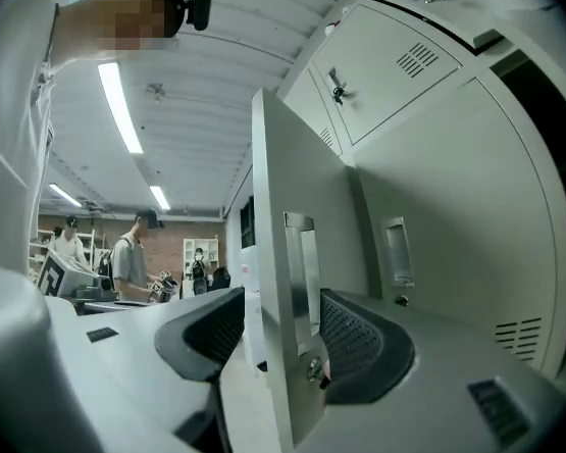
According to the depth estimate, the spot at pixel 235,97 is 134 centimeters from the camera.
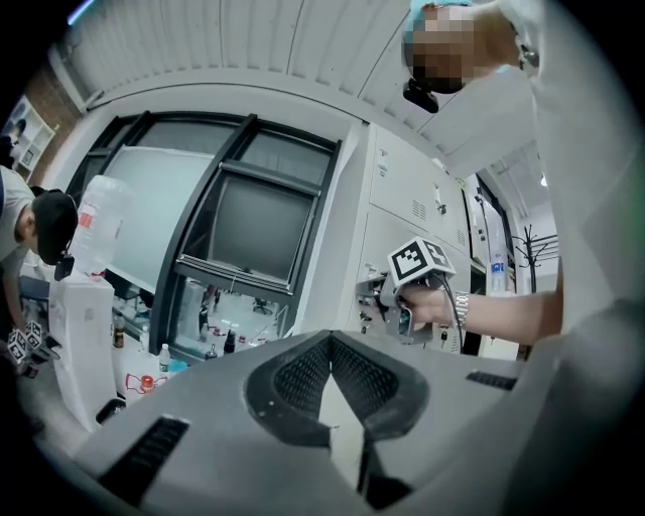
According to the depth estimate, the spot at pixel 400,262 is 23 centimeters from the camera.
